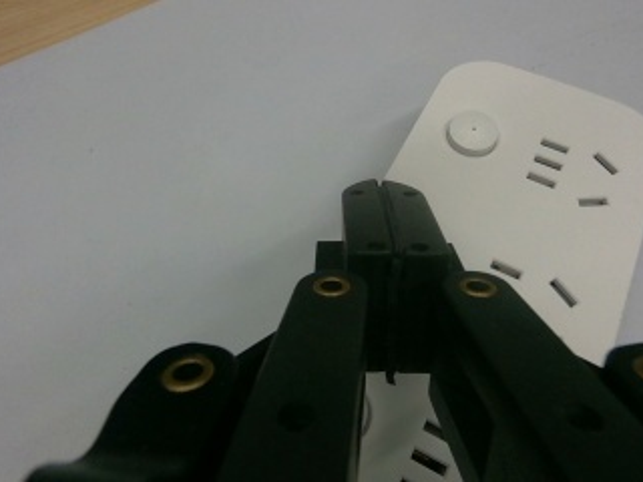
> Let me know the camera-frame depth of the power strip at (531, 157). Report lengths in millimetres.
About 125 mm
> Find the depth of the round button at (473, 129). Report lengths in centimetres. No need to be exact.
About 13 cm
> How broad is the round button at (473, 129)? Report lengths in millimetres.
About 15 mm
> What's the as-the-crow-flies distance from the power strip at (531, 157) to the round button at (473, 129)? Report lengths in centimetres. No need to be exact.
About 2 cm
